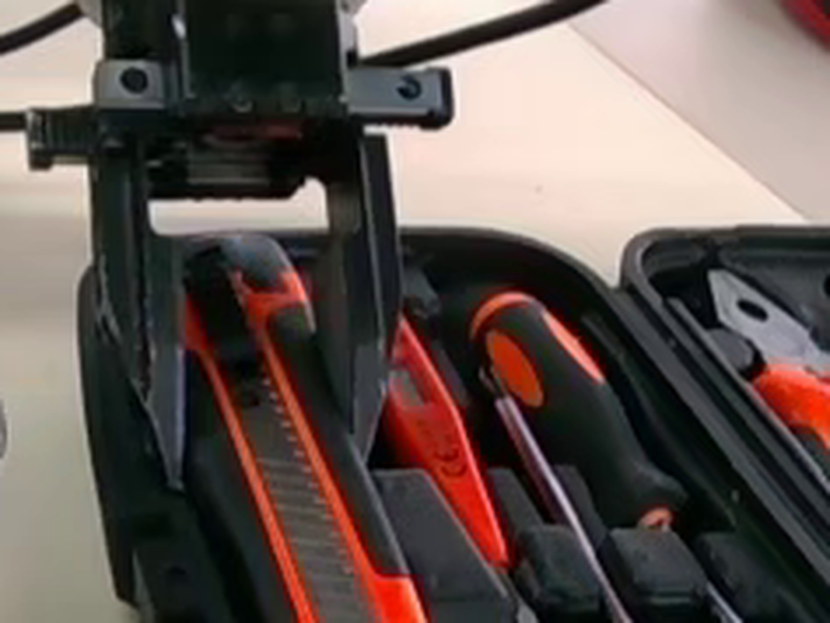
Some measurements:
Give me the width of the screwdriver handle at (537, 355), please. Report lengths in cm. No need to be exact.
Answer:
The screwdriver handle at (537, 355): about 2 centimeters.
